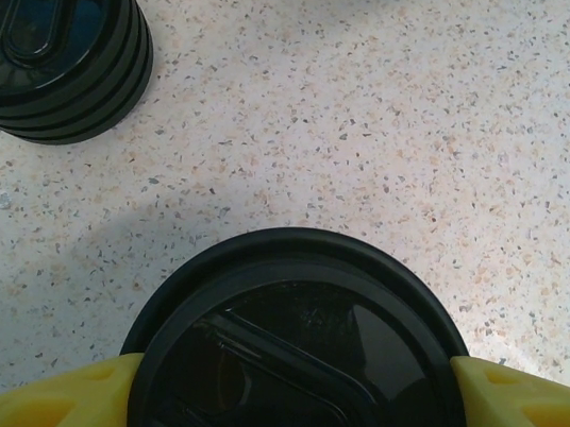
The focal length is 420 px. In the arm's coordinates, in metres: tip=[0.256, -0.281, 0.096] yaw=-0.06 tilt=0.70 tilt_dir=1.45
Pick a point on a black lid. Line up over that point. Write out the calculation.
Black lid: pixel (294, 336)
Where the gripper would land: (299, 379)
Offset right in the image ≈ -0.002 m
Offset up in the image ≈ 0.010 m
Image right, in the arm's axes = (cos(yaw), sin(yaw)) = (cos(-0.06), sin(-0.06)) = (0.998, -0.060)
Image up, in the arm's axes = (-sin(yaw), cos(yaw)) = (0.060, 0.998)
Move = offset right × image right + offset up × image up = -0.002 × (0.998, -0.060) + 0.010 × (0.060, 0.998) = (-0.001, 0.010) m
New position = tip + move = (0.256, -0.281) + (-0.001, 0.010) = (0.255, -0.271) m
Distance to move = √((-0.001)² + 0.010²) = 0.010 m
Lined up already (within 0.02 m)? 0.010 < 0.02, so yes
